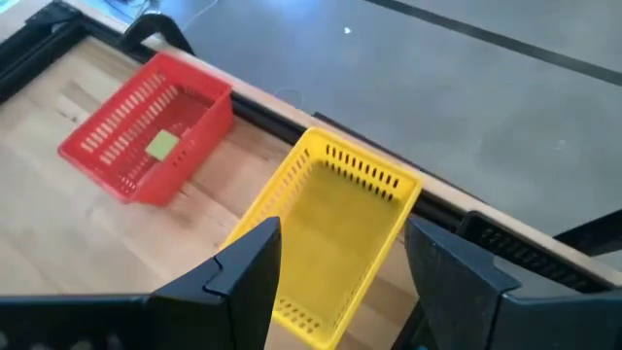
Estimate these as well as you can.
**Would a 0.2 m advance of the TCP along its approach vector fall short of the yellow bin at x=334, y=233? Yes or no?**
No

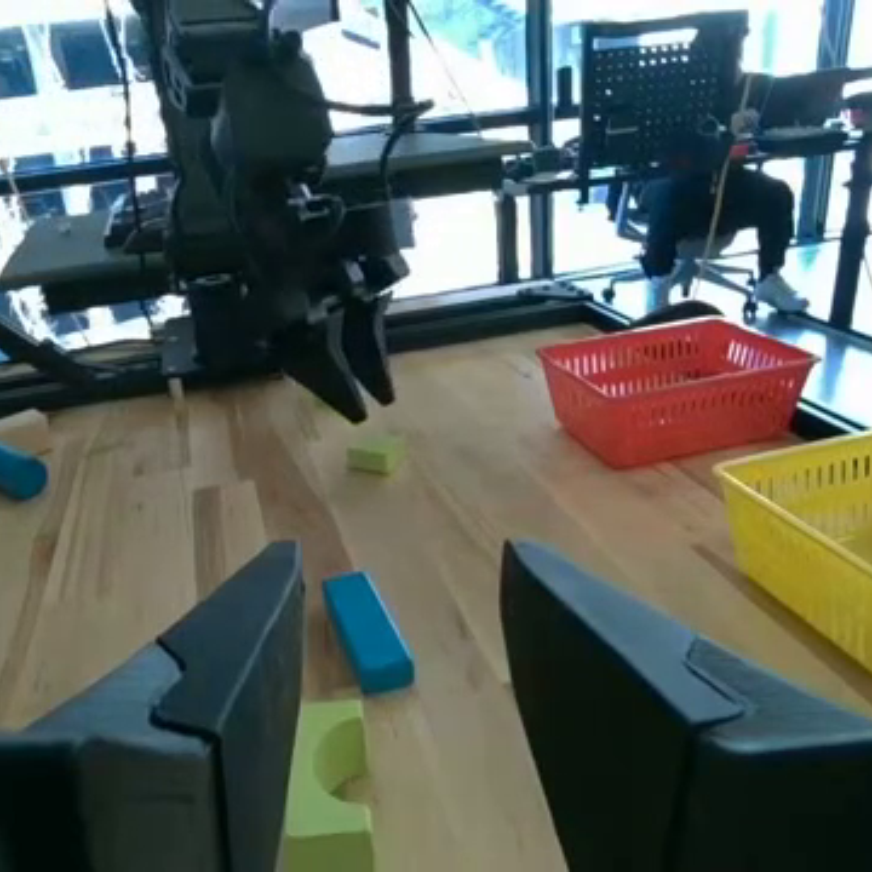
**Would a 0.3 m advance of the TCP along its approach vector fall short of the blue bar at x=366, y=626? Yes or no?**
No

